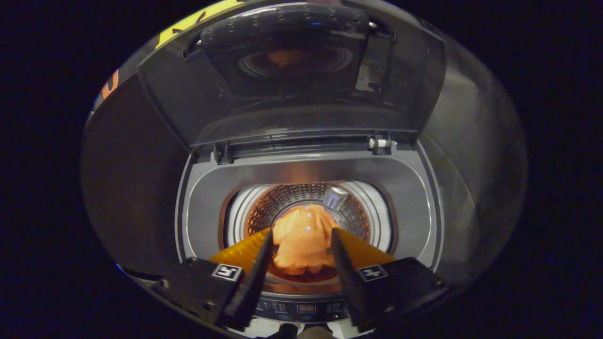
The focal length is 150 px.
Which one is more distant from the lens: the point at (261,167) or the point at (357,98)? the point at (261,167)
dist the point at (309,136) to the point at (326,135)? 2.6 cm
Estimate the camera's range to the point at (211,131). 20.6 cm
depth from camera for the point at (326,135) 22.3 cm
Say the depth of the point at (406,161). 21.8 cm
camera to the point at (224,190) distance pls 24.3 cm
Checking: how far is the point at (309,136) from my camera right now? 22.2 cm
